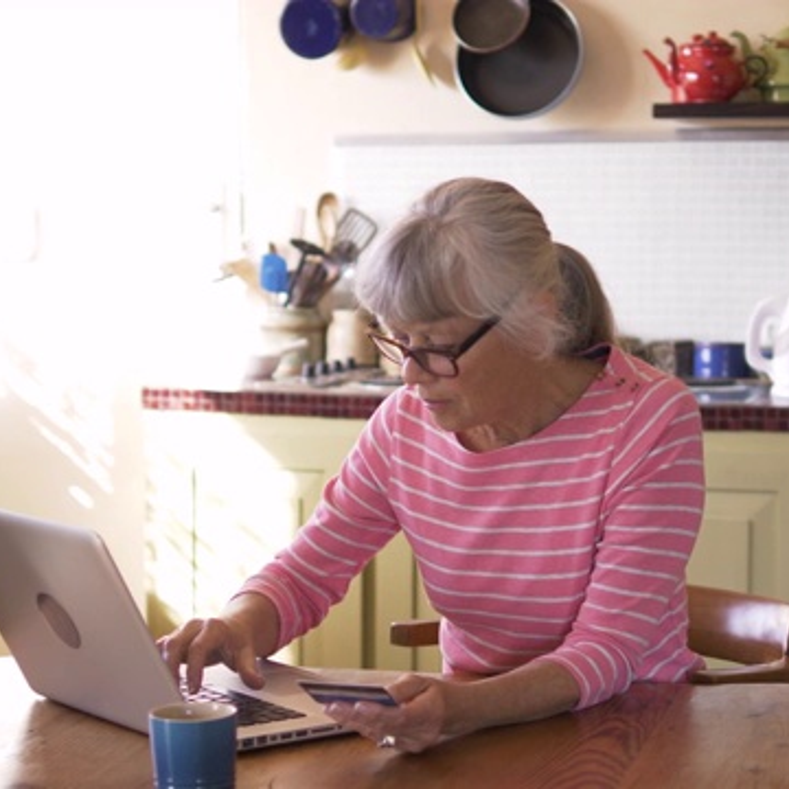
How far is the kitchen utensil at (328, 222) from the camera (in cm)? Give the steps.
Edge pixels: (327, 191), (327, 247)
Actual span ≈ 12.4 cm
Apparent span = 247 − 191 = 56 px
Focal length ≈ 1890 px
Distance = focal length × actual span / apparent span = 1890 × 12.4 / 56 = 418.5 cm
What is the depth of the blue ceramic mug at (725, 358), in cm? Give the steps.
Edge pixels: (693, 368), (749, 368)
Actual span ≈ 12.0 cm
Apparent span = 749 − 693 = 56 px
Distance = focal length × actual span / apparent span = 1890 × 12.0 / 56 = 405.0 cm
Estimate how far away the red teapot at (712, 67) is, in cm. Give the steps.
Edge pixels: (657, 75), (765, 60)
Actual span ≈ 22.5 cm
Apparent span = √((765 − 657)² + (75 − 60)²) = 109 px
Distance = focal length × actual span / apparent span = 1890 × 22.5 / 109 = 390.1 cm
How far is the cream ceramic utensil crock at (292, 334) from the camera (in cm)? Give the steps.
Edge pixels: (293, 307), (293, 375)
Actual span ≈ 15.0 cm
Apparent span = 375 − 307 = 68 px
Distance = focal length × actual span / apparent span = 1890 × 15.0 / 68 = 416.9 cm
